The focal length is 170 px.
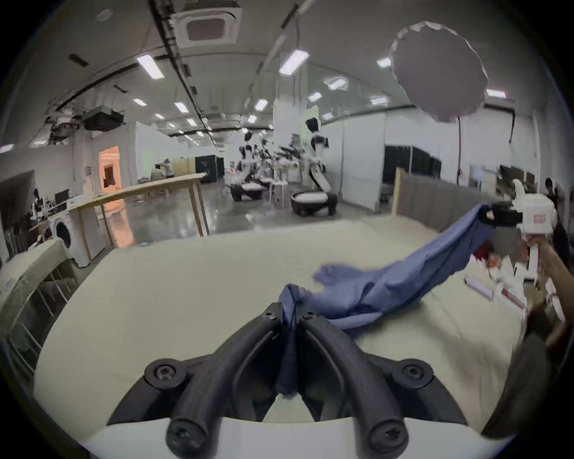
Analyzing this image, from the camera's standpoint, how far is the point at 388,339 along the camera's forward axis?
0.287 metres

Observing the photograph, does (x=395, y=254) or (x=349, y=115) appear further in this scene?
(x=349, y=115)

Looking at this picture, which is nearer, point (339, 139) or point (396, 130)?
point (339, 139)

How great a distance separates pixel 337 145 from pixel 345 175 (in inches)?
27.43

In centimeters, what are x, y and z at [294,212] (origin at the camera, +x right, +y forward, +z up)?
(11.8, 282.6, 29.0)

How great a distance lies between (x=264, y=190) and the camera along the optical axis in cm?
393.8

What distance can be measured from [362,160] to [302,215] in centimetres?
153.6

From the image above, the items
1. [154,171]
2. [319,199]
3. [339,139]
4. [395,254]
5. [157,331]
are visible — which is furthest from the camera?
[154,171]

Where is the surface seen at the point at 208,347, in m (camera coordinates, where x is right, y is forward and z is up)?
(-0.170, 0.283, -0.253)

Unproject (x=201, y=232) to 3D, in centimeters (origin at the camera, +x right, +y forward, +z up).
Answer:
(-87.2, 158.7, -2.7)

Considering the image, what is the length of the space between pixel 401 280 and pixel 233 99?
372.60 inches

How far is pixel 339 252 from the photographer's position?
68.5cm

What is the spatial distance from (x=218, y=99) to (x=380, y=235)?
30.579 feet

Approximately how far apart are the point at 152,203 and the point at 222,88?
6262mm

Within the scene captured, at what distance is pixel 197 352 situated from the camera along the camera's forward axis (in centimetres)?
26.7

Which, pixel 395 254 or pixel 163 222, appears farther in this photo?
pixel 163 222

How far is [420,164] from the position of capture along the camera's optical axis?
323.4cm

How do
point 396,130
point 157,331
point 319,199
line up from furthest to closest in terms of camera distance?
point 396,130
point 319,199
point 157,331

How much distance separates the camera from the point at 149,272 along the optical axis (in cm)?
51.5

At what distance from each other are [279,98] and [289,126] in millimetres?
1093

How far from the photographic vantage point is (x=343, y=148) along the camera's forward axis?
3094 millimetres

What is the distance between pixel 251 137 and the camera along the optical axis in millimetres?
3310

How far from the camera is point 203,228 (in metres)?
2.211
